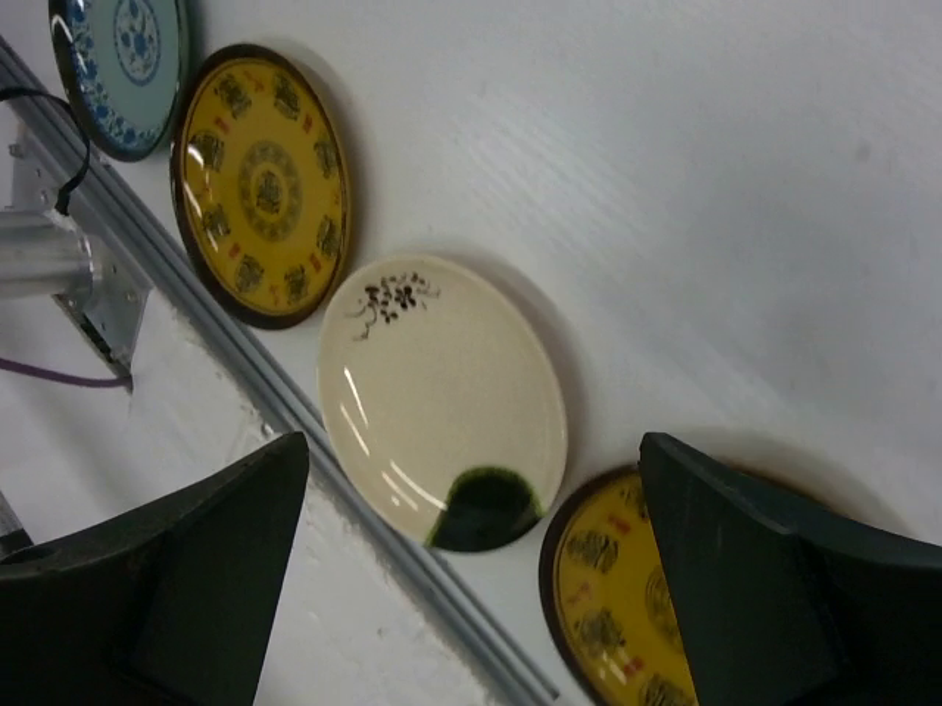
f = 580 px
Which way must the yellow-brown plate located at 267,183 move to be centred horizontally in the photo, right or left?
Answer: Right.
Which vertical direction in the frame gets the blue patterned plate located at 119,50 over to the yellow-brown plate located at 267,183?
Answer: Down.
Keeping the camera still, which direction would the metal rail located at 281,399 have to move to be centred left-to-right in the image? Answer left or right.
Answer: Right.
In terms of the image's left and right, which way does the blue patterned plate located at 119,50 go to reach the yellow-brown plate located at 267,183?
Answer: Right.
In this photo, would you say the yellow-brown plate located at 267,183 is down or up from the metal rail located at 281,399?
Answer: Up.
